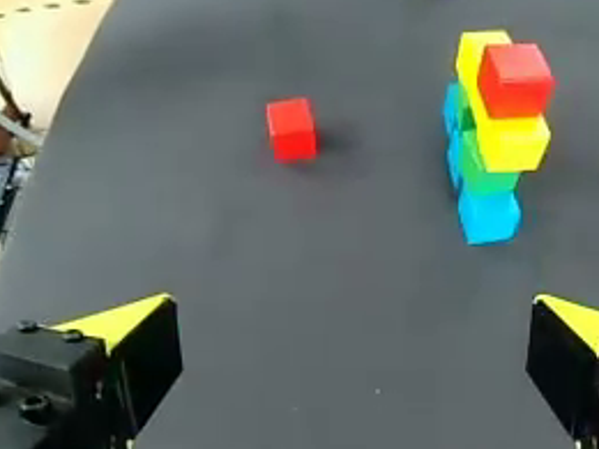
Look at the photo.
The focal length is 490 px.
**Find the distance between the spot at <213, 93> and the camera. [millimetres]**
395 mm from the camera.

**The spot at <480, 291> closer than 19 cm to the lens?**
no

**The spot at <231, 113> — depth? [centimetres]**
Close to 37.9 cm.

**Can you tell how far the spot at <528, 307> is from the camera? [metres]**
It's roughly 0.269 m from the lens.

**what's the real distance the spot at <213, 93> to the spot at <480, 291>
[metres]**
Around 0.262 m, point to point.

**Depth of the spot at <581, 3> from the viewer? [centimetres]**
I'd say 42.4 cm.

